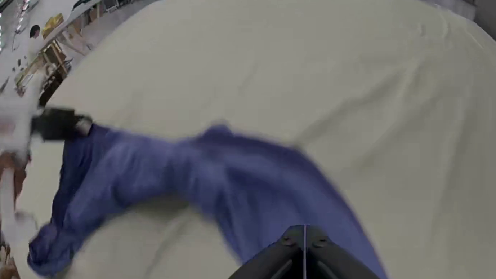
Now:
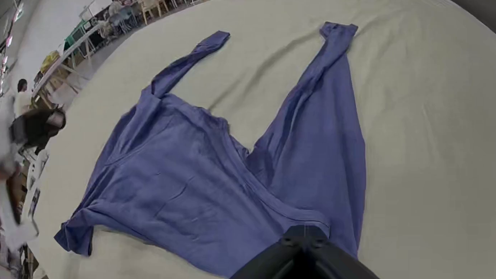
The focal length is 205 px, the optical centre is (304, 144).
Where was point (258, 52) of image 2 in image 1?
[288, 109]
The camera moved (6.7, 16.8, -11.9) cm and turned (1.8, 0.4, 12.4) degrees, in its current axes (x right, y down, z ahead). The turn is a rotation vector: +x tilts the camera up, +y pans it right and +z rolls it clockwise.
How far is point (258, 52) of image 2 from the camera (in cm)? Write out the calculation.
Same point in image 1: (288, 109)
Lens distortion: too large to triangulate
Depth ≈ 41.9 cm
